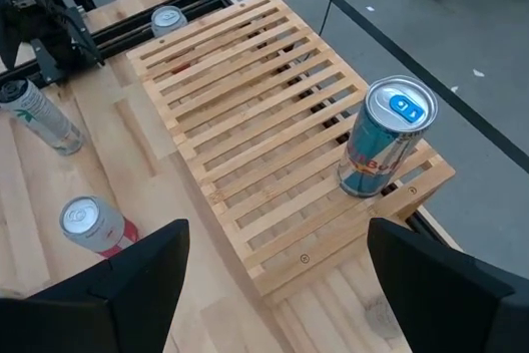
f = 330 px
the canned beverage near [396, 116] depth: 24 cm
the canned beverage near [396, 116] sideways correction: 10 cm to the right
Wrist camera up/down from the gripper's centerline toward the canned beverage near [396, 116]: up
